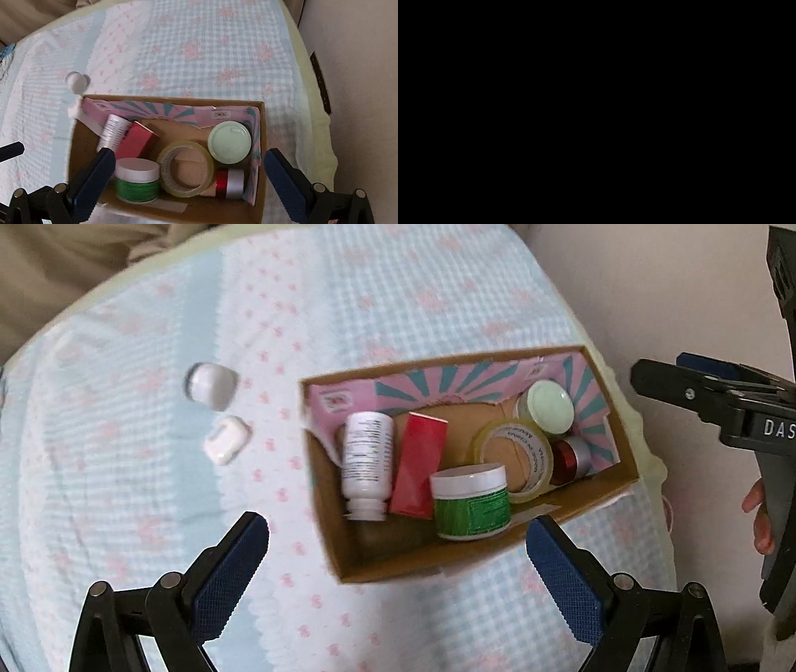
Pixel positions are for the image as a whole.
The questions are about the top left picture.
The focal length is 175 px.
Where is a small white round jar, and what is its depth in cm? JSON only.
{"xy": [76, 82], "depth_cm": 37.5}
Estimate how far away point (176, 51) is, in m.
0.386
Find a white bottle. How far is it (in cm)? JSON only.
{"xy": [114, 128], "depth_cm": 29.0}
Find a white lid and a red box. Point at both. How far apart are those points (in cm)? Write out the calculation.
White lid: pixel (137, 179), depth ≈ 21.2 cm
Red box: pixel (138, 140), depth ≈ 28.4 cm
Difference in the image plane ≈ 4.3 cm
Depth difference = 28.4 - 21.2 = 7.2 cm
Straight-line distance = √(difference in the image plane² + depth difference²) = √(4.3² + 7.2²) = 8.4 cm
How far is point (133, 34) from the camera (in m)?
0.438
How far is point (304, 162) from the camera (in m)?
0.244
